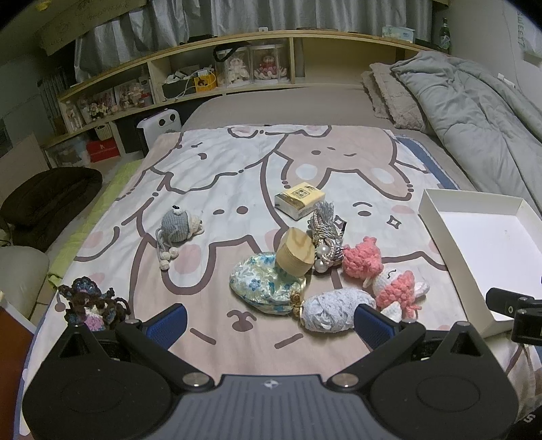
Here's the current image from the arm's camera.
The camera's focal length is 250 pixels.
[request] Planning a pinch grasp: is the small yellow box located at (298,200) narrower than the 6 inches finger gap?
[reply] Yep.
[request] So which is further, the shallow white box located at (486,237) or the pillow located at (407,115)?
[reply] The pillow.
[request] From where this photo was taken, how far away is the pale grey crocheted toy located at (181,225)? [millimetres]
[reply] About 364 millimetres.
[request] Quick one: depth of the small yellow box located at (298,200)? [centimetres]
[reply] About 41.2 centimetres.
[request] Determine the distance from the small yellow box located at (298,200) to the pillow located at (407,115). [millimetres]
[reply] About 682 millimetres.
